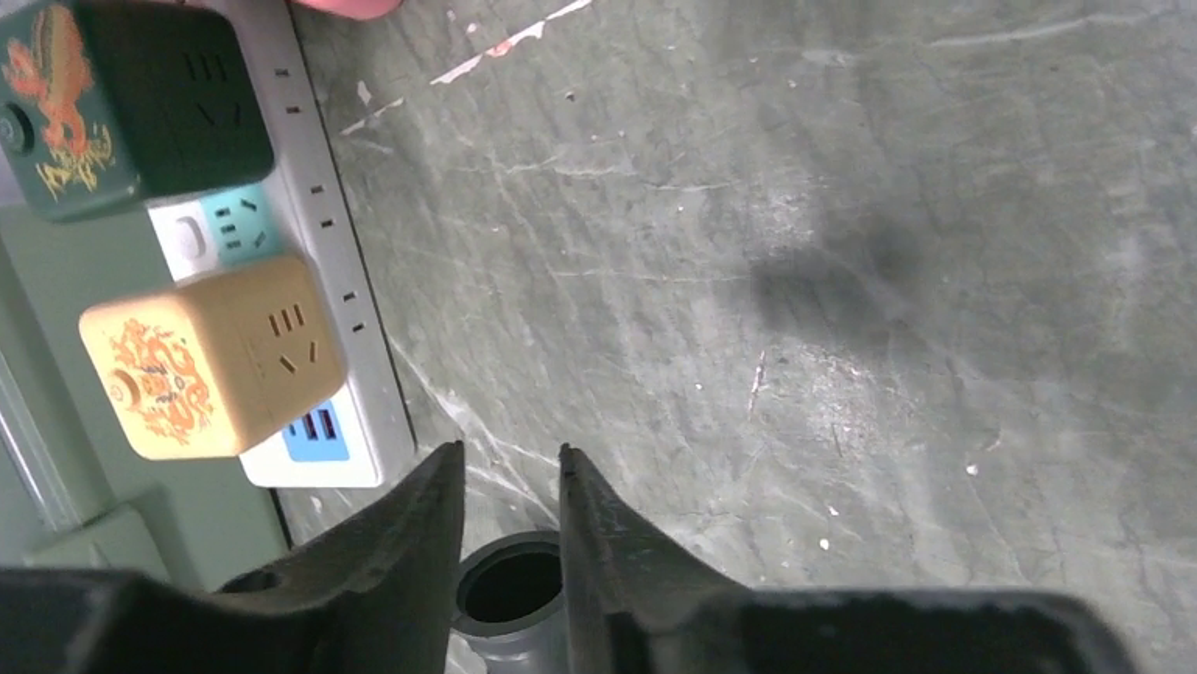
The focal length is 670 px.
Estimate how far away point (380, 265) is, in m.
0.271
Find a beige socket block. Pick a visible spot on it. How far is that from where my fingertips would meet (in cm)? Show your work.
Where the fingertips would meet: pixel (510, 457), depth ≈ 14.9 cm
Beige socket block: pixel (217, 361), depth ≈ 21.1 cm
Ahead = object depth - fingertip depth = 21.1 - 14.9 = 6.2 cm
Right of the fingertips ≈ -9.5 cm
Down from the fingertips ≈ -2.2 cm
Distance = √(ahead² + right² + down²) = √(6.2² + (-9.5)² + (-2.2)²) = 11.6 cm
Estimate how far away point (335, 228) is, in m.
0.262
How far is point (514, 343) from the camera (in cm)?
23.3
